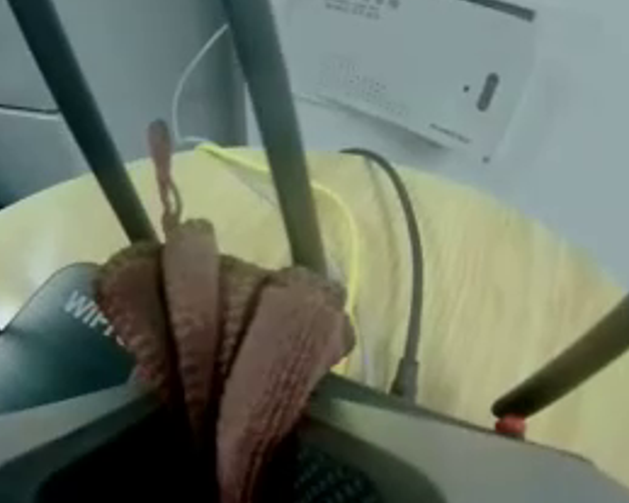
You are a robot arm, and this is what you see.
### Tell me the distance between the camera and point x=61, y=181.
about 17.1 in

### does the router near x=30, y=326 exceed 10 in in distance from the camera
True or false?
false

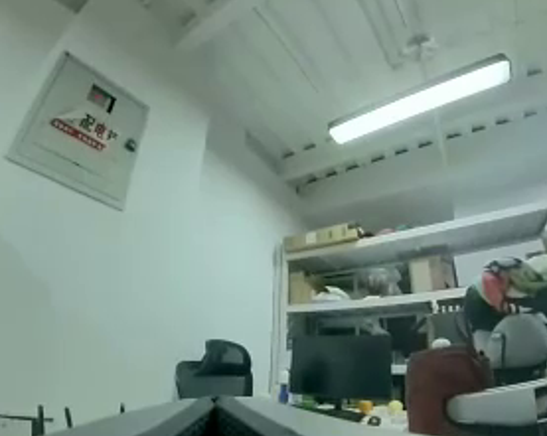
### Tell me the distance between the camera and point x=273, y=375.
about 77.5 in

### does point x=149, y=375 exceed 52 in in distance from the camera
True or false?
false

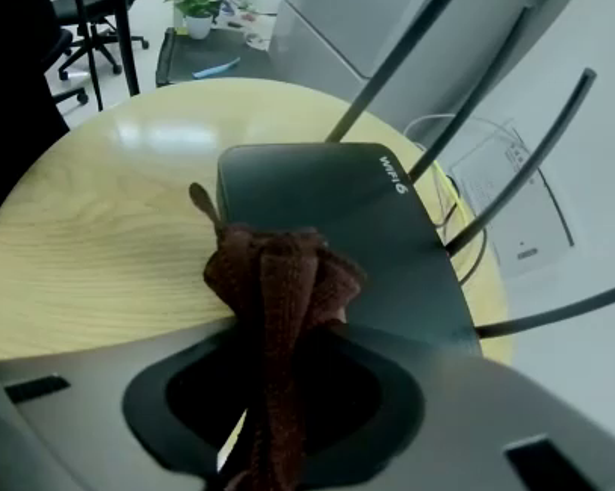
### Tell me the distance between the camera and point x=145, y=132.
about 6.7 in

### does point x=319, y=70 exceed 35 in in distance from the camera
True or false?
false

